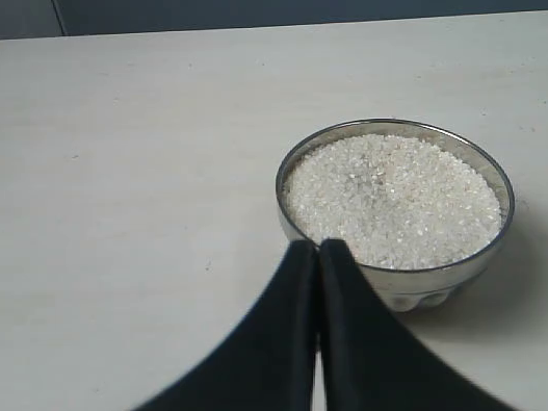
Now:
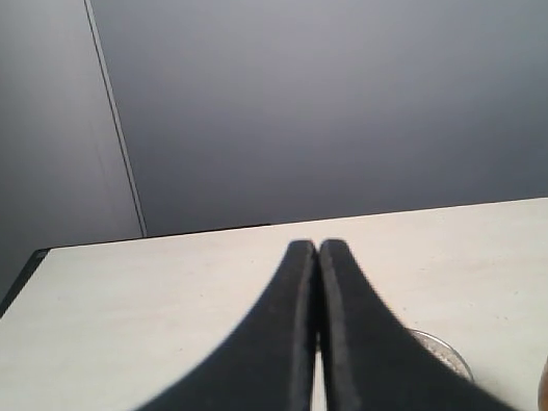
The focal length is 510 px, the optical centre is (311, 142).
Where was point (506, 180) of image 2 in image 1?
[520, 8]
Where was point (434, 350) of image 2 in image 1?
[444, 147]
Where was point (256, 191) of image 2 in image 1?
[211, 6]
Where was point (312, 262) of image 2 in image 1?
on the gripper
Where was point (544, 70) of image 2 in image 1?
out of view
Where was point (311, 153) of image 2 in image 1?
out of view
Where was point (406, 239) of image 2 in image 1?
[399, 46]
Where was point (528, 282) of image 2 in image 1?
out of view
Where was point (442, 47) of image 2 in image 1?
out of view
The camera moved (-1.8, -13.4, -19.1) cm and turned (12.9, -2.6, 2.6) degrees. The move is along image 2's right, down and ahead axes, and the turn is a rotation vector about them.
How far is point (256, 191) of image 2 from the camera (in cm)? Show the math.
Same point in image 1: (211, 6)
Lens distortion: small
Corrected for the turn = (211, 6) rotated by (-12.9, 2.6, -2.6) degrees = (234, 128)
Shift in y = 128 − 191 = -63 px
Pixels from centre = 128 − 142 = -14 px
Depth = (focal length × move down − pixels from centre × move ahead) / shift = (510 × (-13.4) − (-14) × (-19.1)) / (-63) = (-6834 − 267.4) / (-63) = -7101.4 / (-63) = 112.7 cm
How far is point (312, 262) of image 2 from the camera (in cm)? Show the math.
Same point in image 1: it moves with the camera, so can't triangulate
Estimated depth ≈ 10.3 cm
